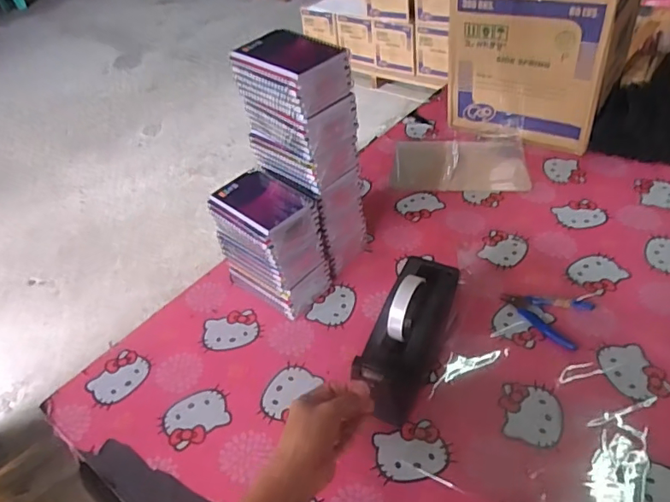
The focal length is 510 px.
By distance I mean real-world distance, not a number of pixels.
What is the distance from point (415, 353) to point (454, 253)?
10.32 inches

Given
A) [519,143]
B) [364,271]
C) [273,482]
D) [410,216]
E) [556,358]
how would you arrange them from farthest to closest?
[519,143] → [410,216] → [364,271] → [556,358] → [273,482]

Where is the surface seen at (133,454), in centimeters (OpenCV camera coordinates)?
(-24.7, 25.1, 63.5)

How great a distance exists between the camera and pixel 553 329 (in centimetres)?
69.4

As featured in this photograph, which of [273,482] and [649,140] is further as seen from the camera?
[649,140]

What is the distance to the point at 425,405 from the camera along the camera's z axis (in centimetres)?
63.2

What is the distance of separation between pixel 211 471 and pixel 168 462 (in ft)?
0.187

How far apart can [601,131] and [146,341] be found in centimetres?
91.8

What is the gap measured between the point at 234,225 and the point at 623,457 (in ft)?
1.827

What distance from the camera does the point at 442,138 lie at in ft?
3.649

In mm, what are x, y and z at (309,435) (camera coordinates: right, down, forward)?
(-24, 175, 481)

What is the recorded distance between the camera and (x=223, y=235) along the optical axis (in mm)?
742

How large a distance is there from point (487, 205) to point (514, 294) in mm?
223

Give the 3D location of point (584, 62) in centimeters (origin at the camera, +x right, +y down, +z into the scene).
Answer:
(44.5, -33.7, 88.6)

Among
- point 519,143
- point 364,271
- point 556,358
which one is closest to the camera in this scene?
point 556,358

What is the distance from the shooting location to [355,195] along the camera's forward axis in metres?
0.782

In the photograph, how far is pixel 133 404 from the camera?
2.277 feet

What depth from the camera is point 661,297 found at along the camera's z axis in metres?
0.715

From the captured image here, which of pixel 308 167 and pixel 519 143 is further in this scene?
pixel 519 143

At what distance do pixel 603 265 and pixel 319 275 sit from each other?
17.34 inches

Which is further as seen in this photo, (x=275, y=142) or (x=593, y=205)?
(x=593, y=205)

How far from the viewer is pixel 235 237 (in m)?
0.724

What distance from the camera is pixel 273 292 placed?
29.25 inches
